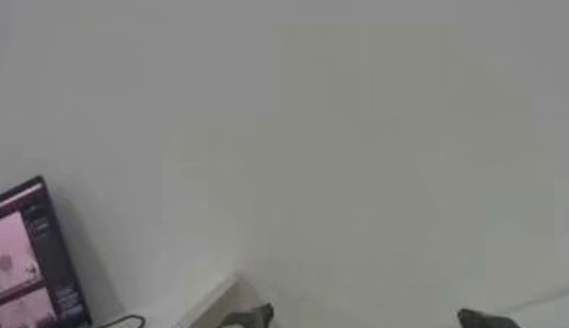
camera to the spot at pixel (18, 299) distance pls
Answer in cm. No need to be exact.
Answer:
That's 83 cm.
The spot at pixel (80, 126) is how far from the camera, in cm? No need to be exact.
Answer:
Estimated at 81 cm.
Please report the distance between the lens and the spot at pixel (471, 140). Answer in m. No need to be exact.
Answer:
It's about 0.62 m away.
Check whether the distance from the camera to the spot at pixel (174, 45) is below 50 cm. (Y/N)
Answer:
N
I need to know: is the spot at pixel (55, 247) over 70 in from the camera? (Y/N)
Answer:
N
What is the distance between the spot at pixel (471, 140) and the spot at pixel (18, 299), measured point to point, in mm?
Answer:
Close to 768 mm.
